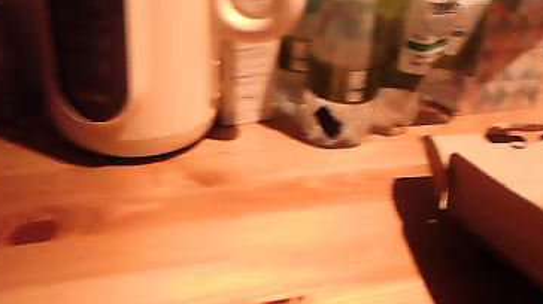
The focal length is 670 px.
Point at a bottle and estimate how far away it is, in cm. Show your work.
Location: (342, 54)
Endpoints: (316, 20), (375, 27)
Size in pixels = √((375 - 316)² + (27 - 20)²) = 59 px
Actual size ≈ 4.8 cm
Depth = focal length × actual size / size in pixels = 670 × 4.8 / 59 = 54.5 cm
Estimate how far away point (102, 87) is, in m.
0.514
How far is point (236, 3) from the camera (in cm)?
53.5
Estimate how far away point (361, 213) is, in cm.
53.8
